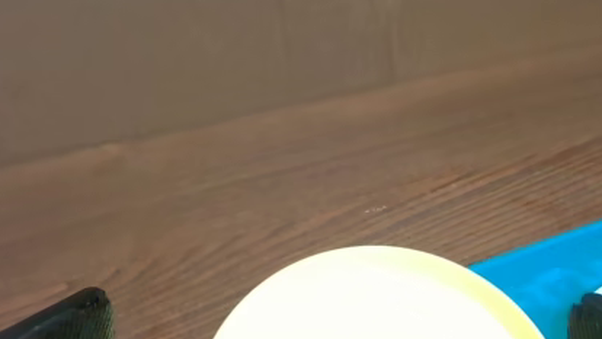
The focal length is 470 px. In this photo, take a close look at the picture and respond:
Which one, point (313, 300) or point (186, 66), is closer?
point (313, 300)

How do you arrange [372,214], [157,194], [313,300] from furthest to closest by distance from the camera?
1. [157,194]
2. [372,214]
3. [313,300]

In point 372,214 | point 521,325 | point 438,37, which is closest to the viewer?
point 521,325

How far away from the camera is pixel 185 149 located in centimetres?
56.8

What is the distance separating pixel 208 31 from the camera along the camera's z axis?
581 millimetres

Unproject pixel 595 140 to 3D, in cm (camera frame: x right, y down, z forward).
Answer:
(31.1, -3.0, 47.1)

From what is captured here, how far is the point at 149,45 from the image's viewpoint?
57.2 centimetres

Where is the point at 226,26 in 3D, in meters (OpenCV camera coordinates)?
(-0.091, -0.176, 0.584)

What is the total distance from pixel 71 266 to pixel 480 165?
0.379m

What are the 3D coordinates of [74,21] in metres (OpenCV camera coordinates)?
(-0.252, -0.166, 0.542)

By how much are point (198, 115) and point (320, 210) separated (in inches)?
10.60

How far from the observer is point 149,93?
598mm

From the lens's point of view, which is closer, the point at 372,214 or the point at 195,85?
the point at 372,214

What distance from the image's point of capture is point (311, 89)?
2.124 feet

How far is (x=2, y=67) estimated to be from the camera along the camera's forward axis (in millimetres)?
546

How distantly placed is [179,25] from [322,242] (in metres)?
0.335

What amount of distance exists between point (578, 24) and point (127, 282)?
0.741 metres

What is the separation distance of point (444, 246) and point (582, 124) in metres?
0.268

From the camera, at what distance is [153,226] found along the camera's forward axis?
44.4 centimetres

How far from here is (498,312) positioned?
271 millimetres

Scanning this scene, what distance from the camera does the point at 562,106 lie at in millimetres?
547

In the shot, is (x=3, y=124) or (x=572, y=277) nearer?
(x=572, y=277)

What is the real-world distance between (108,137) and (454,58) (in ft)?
1.608
